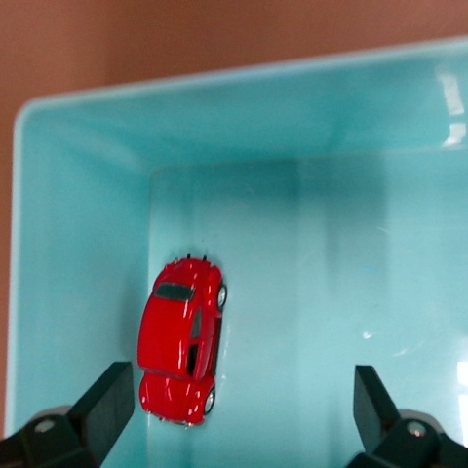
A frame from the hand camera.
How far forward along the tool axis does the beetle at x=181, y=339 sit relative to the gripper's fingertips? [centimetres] 6.0 centimetres
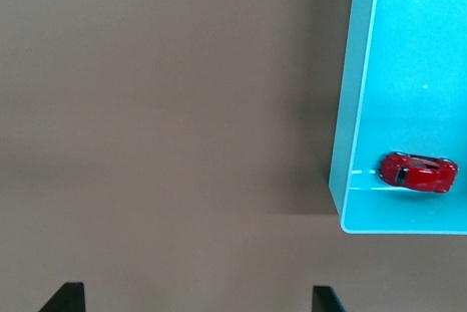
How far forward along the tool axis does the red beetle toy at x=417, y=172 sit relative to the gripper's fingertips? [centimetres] 34.1 centimetres
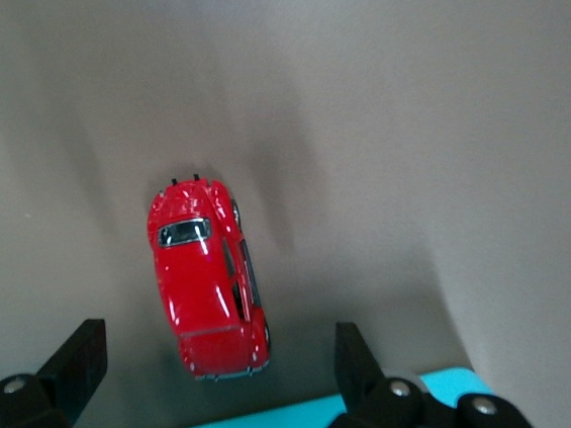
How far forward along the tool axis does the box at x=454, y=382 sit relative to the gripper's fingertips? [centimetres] 2.3 centimetres
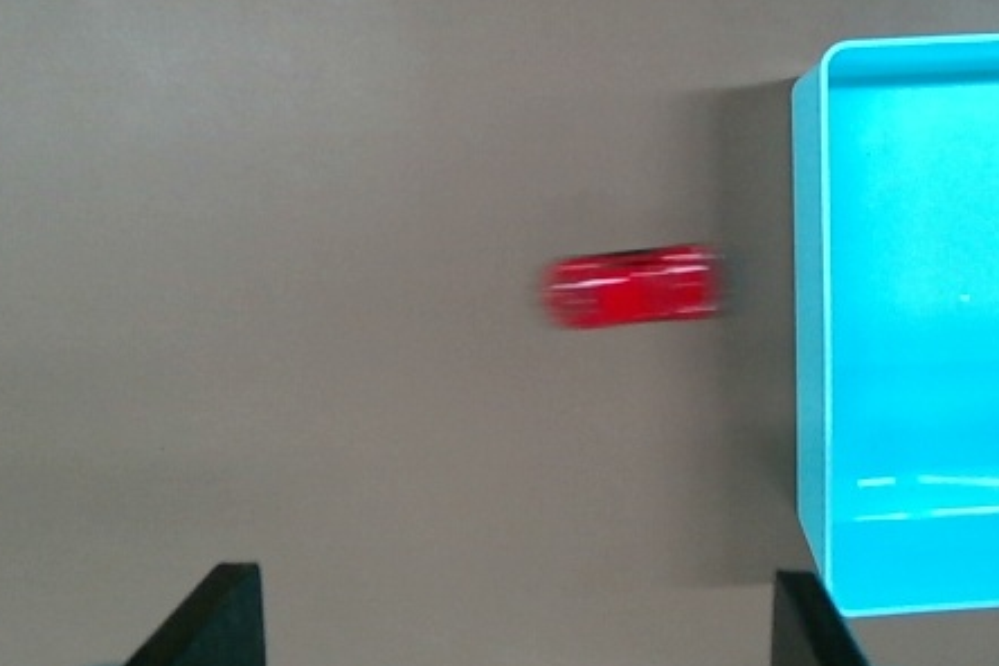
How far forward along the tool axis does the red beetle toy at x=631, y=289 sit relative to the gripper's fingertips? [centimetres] 39.8 centimetres
